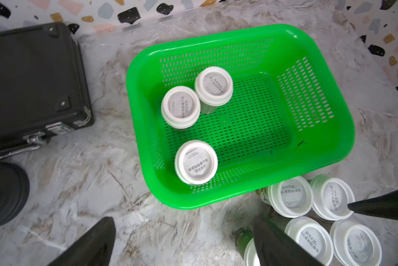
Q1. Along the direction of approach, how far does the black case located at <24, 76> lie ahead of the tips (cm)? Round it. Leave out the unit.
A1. 23

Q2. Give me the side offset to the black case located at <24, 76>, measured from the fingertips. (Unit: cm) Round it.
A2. left by 29

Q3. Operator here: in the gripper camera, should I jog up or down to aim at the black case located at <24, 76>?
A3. up

